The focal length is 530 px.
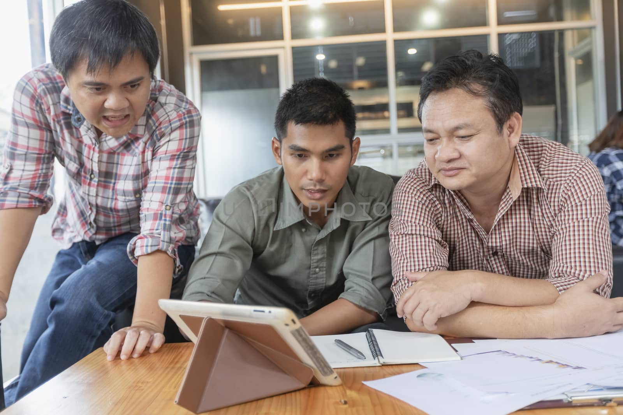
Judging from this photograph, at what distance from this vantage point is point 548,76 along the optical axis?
5016 mm

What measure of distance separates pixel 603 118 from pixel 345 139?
428 centimetres

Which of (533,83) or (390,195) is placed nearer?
(390,195)

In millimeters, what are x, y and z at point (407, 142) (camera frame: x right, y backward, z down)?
(905, -4996, -613)

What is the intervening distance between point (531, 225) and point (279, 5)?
4224mm

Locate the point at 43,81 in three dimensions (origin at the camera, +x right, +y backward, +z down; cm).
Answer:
(-72, -142, -34)

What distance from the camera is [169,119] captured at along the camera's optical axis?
1450 millimetres

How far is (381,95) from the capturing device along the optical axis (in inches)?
199

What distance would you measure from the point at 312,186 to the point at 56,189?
2.01 m

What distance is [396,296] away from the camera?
129 cm

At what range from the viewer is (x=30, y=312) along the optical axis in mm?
2537

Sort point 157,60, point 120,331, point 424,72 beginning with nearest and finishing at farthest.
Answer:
point 120,331, point 157,60, point 424,72

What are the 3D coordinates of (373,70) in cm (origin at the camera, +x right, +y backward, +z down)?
(59, -504, -131)

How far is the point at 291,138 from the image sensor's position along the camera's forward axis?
1.52 m

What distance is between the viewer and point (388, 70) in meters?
5.00

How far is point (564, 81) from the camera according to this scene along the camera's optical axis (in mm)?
5004

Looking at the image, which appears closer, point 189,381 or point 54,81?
point 189,381

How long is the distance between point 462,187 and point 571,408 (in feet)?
2.40

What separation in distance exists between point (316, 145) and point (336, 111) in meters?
0.14

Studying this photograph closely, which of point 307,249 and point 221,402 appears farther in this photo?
point 307,249

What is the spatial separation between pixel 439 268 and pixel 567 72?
14.7 feet

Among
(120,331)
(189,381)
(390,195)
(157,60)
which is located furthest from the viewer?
(390,195)

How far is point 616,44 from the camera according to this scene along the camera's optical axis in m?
4.82
